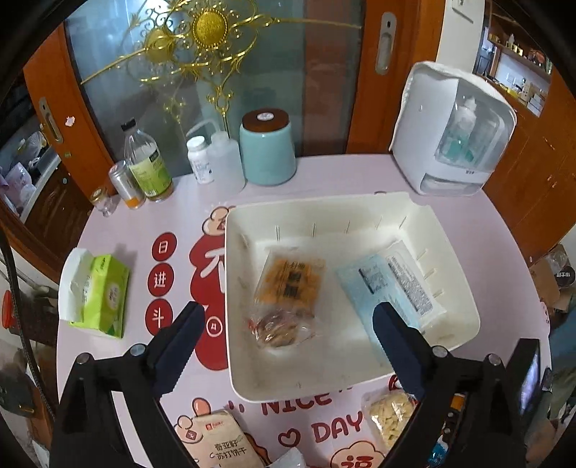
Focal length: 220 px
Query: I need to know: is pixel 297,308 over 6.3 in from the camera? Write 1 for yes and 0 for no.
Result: 1
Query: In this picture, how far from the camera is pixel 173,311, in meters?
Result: 0.305 m
